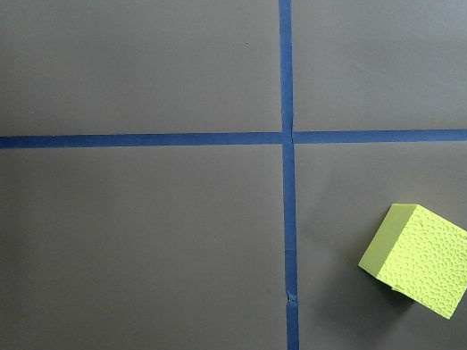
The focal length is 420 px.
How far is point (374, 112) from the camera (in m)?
0.349
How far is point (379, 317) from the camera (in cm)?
35.1
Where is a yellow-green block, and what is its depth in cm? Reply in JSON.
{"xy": [426, 261], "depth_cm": 29.0}
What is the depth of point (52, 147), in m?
0.334
